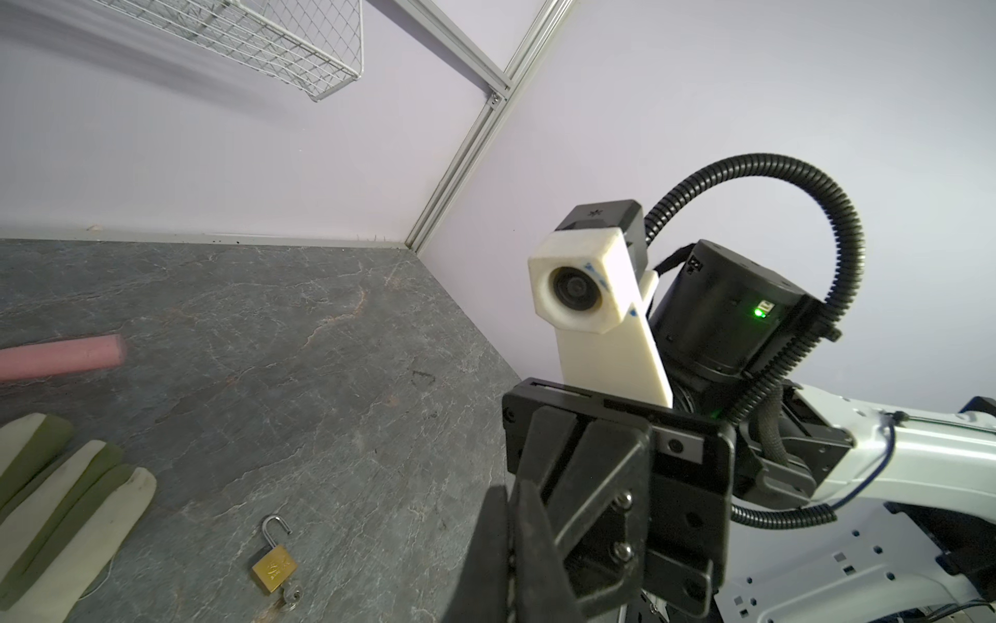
To be level with the brass padlock at (273, 566), the gripper must still advance 0.10 m.
The brass padlock at (273, 566) is positioned to the gripper's left.
The gripper, to aim squarely at the brass padlock at (273, 566), must move in the image down.
